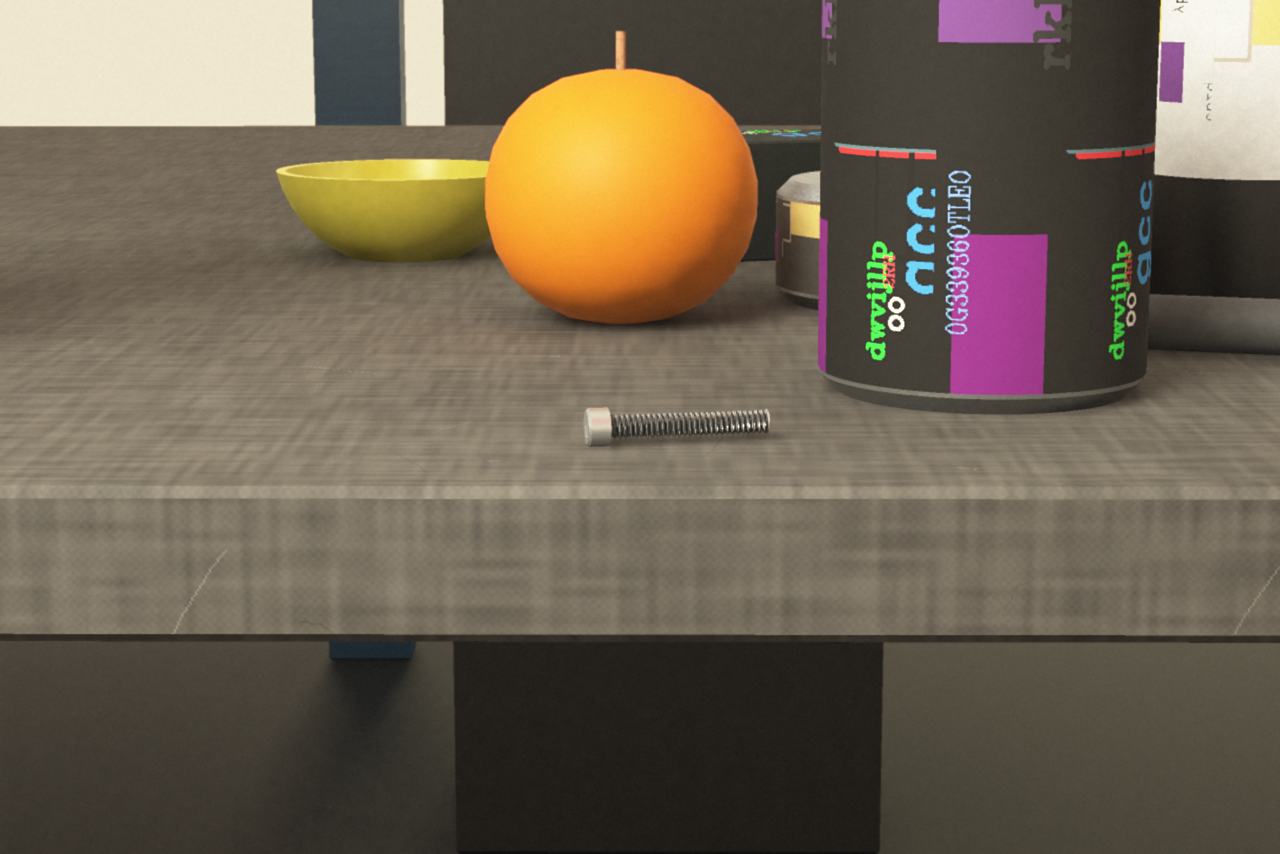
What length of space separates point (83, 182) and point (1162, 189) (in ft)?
1.93

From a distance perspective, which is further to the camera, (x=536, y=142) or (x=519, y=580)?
(x=536, y=142)

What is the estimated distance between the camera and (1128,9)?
0.51 metres

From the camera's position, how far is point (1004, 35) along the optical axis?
49.9cm

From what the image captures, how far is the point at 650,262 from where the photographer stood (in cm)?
61.9

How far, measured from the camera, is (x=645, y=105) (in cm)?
62.0

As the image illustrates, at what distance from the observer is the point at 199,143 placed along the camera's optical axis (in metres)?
1.32

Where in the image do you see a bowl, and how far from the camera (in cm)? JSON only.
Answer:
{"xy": [392, 206], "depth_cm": 76.3}

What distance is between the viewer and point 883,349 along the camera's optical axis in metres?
0.52

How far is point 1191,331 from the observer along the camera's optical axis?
59.6 centimetres

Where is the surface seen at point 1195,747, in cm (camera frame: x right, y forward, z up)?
(64.5, 279.8, -37.2)

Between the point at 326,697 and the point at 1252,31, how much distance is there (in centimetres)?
247.5

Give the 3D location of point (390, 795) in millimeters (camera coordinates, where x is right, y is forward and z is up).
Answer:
(-273, 2640, -404)

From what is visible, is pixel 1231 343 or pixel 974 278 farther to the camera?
pixel 1231 343

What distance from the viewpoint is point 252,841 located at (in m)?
2.50

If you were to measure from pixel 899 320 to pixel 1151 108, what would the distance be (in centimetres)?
7.2

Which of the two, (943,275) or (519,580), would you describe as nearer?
(519,580)

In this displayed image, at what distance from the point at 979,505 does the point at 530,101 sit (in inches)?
9.23
